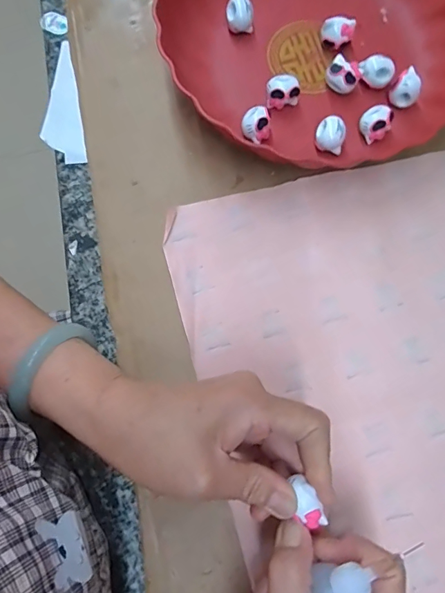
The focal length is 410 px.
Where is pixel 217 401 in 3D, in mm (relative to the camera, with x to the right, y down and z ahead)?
(-3, 53, 207)

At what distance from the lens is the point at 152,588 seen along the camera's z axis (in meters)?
0.260

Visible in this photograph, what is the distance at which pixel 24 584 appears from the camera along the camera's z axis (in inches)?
6.20

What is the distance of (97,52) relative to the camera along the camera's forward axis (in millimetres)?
345

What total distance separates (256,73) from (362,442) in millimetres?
302

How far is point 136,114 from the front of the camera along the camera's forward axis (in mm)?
333

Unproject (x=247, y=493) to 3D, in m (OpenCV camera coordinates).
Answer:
(0.013, 0.102, 0.210)

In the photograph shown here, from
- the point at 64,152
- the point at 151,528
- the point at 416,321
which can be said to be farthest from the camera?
the point at 64,152

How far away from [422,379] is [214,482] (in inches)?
6.85

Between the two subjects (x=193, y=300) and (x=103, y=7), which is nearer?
(x=193, y=300)

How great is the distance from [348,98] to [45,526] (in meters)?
0.360

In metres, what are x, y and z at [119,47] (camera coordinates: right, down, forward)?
(-0.087, -0.211, 0.344)

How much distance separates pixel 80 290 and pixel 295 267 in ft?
0.535

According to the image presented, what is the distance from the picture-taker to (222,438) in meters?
0.206

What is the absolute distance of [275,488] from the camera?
0.214 metres

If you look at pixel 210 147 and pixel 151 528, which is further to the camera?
pixel 210 147

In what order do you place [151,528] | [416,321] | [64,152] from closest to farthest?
[151,528]
[416,321]
[64,152]

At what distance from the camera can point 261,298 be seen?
0.298 meters

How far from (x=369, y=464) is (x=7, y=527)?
21.8 cm

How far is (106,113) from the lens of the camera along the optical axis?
334mm

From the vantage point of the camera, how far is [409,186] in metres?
0.320

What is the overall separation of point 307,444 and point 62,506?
0.419ft
